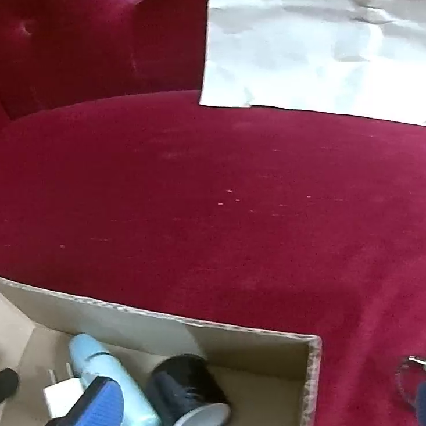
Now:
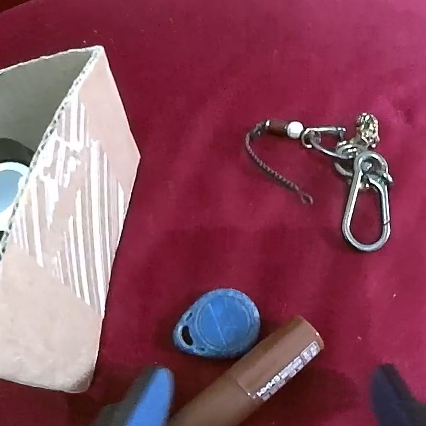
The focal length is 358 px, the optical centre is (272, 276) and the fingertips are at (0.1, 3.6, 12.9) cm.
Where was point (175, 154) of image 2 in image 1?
[337, 376]
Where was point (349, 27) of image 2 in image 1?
out of view
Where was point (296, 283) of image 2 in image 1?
out of view
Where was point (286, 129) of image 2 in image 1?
[424, 365]
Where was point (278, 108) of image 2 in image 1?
[417, 334]
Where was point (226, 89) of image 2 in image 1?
[373, 307]
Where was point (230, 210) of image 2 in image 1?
out of view
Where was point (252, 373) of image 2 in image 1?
out of view
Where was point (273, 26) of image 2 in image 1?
[404, 216]
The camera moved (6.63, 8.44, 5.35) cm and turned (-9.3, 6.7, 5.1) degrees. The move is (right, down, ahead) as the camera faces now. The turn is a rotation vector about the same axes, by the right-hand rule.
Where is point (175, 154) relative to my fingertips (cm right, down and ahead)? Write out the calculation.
In image 1: (337, 376)
Lens distortion: too large to triangulate
Depth ≈ 16.5 cm
Right of the camera ≈ -4.8 cm
Down from the camera ≈ -6.0 cm
Offset = (right, down, depth) - fingertips = (-4.8, -6.0, 16.5) - (0.1, 3.6, 12.9) = (-4.9, -9.6, 3.6) cm
Between the fingers? no
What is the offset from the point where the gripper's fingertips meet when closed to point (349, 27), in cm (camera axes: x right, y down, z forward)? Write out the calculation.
In image 1: out of view, so can't triangulate
Depth ≈ 20.8 cm
Right of the camera ≈ 5.6 cm
Down from the camera ≈ -18.0 cm
Offset = (right, down, depth) - fingertips = (5.6, -18.0, 20.8) - (0.1, 3.6, 12.9) = (5.5, -21.6, 7.9) cm
Between the fingers? no
